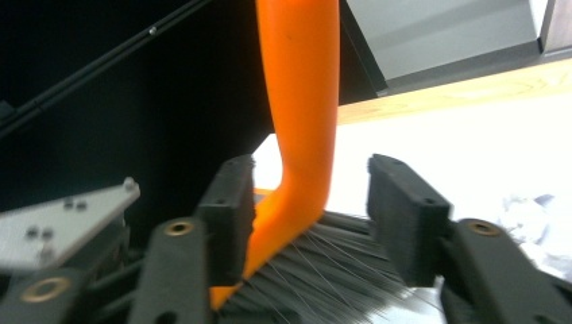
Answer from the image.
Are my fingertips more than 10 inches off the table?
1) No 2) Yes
1)
